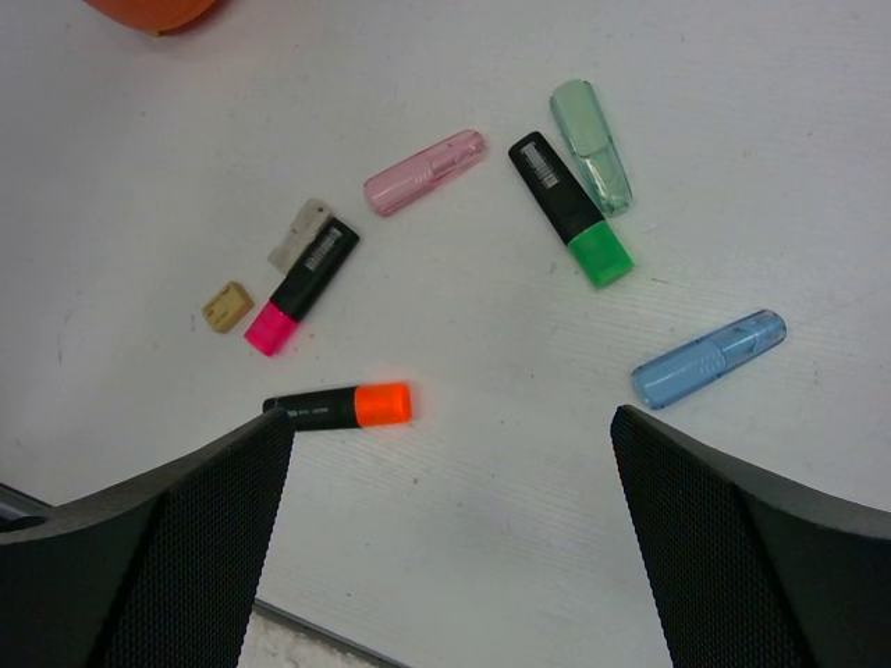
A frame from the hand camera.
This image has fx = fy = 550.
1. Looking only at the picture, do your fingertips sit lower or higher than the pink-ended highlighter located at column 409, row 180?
Lower.
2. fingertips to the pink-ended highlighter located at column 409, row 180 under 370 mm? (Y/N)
Y.
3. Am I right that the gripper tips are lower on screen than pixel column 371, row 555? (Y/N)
N.
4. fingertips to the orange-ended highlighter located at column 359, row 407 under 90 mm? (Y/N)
N.
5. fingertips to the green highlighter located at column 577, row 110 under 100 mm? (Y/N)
N.
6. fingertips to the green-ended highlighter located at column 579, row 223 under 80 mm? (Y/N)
N.
